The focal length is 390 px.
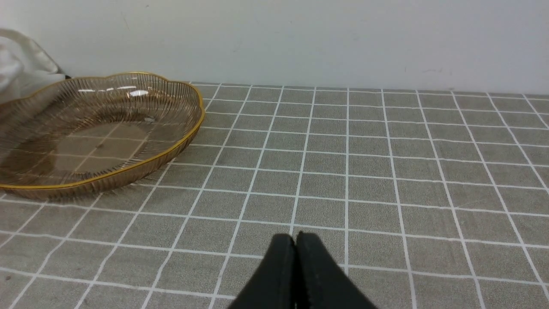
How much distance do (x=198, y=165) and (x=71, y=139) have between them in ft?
0.55

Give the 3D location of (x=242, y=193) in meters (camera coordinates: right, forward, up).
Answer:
(-0.038, 0.375, -0.031)

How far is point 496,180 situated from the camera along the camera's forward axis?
1.270 ft

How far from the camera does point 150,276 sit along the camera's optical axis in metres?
0.30

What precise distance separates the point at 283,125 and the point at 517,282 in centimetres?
29.1

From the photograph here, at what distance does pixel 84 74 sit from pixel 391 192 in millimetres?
509

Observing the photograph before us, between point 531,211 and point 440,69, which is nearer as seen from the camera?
point 531,211

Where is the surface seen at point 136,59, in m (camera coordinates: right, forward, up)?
(-0.219, 0.585, 0.154)

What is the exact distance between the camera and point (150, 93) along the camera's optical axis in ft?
1.67

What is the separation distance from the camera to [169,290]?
285 millimetres

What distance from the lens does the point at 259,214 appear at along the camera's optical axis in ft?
1.15

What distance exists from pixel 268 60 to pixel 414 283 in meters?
0.38

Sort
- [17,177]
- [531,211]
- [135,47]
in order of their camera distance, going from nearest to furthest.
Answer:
[531,211], [17,177], [135,47]

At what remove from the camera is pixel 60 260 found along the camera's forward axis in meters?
0.31

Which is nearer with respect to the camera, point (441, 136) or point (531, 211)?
point (531, 211)

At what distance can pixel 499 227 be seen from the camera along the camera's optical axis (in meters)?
0.33

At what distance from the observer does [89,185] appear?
1.189ft
